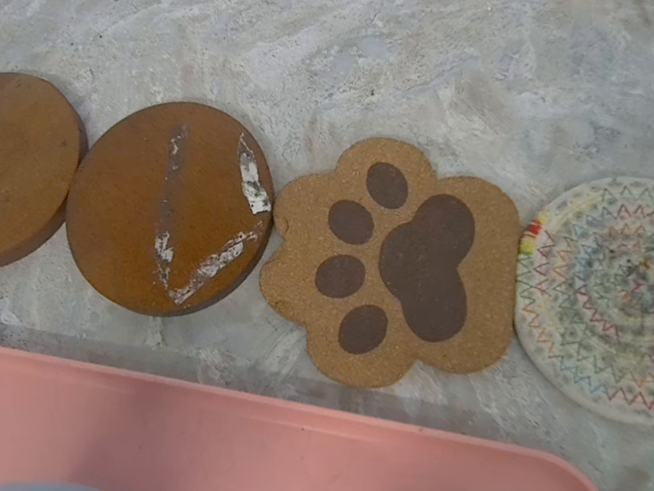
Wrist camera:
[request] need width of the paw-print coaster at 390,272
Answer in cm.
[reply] 11.8
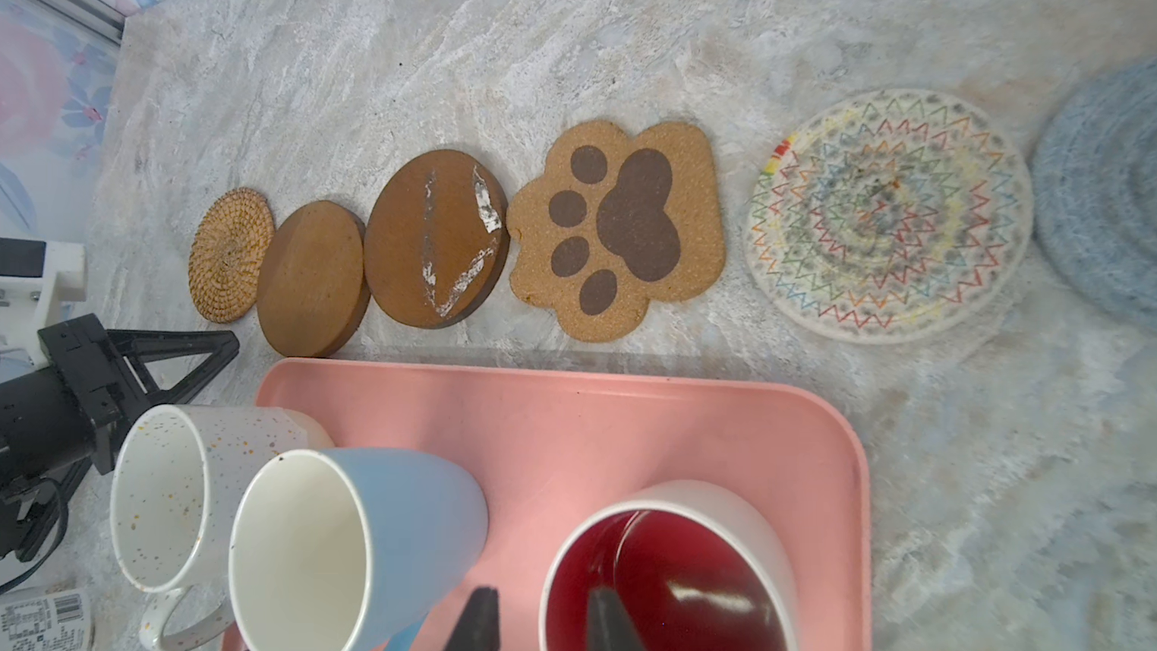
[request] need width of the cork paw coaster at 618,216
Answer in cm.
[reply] 12.2
